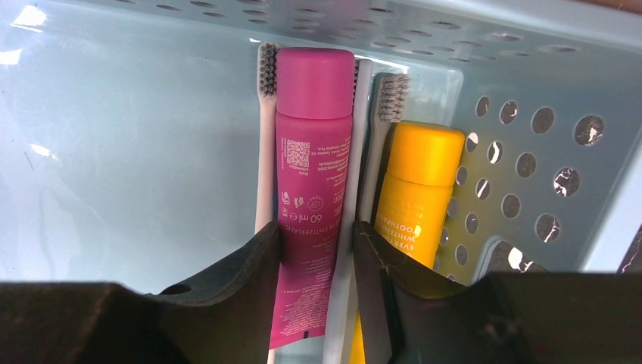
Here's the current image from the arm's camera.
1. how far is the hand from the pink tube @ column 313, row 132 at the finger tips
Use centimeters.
approximately 5 centimetres
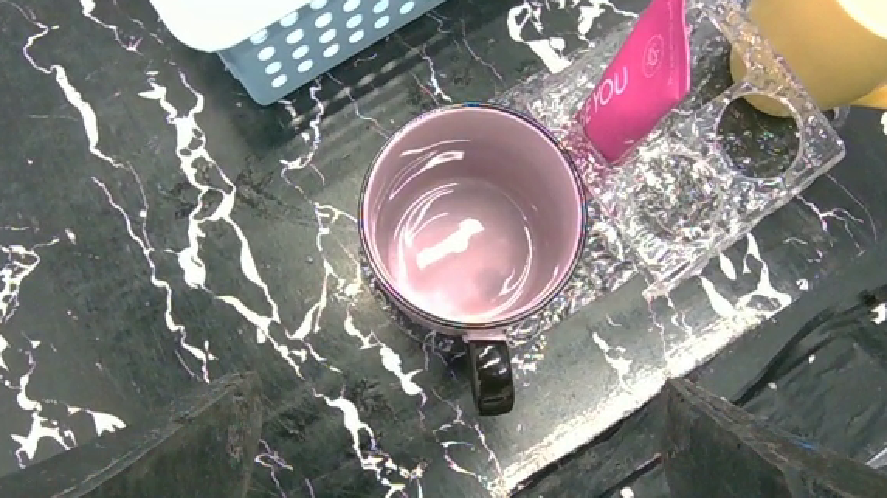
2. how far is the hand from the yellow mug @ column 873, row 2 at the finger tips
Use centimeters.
approximately 24 centimetres
